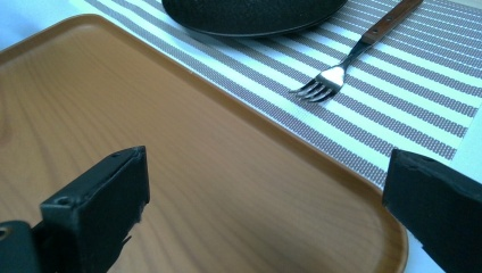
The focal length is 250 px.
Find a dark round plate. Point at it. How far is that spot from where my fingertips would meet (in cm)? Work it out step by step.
Where the fingertips would meet: pixel (260, 150), depth ≈ 11.2 cm
Dark round plate: pixel (238, 18), depth ≈ 25.9 cm
Forward = object depth - fingertip depth = 25.9 - 11.2 = 14.7 cm
Right of the fingertips ≈ -1.1 cm
Down from the fingertips ≈ -13.0 cm
Straight-line distance = √(forward² + right² + down²) = √(14.7² + (-1.1)² + (-13.0)²) = 19.7 cm
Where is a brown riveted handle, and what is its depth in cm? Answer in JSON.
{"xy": [393, 17], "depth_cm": 23.9}
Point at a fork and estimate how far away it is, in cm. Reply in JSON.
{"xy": [322, 88], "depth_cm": 20.7}
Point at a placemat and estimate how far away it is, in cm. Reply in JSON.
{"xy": [406, 105], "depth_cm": 19.2}
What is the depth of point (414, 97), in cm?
19.6
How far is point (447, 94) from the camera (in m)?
0.195
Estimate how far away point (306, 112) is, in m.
0.195
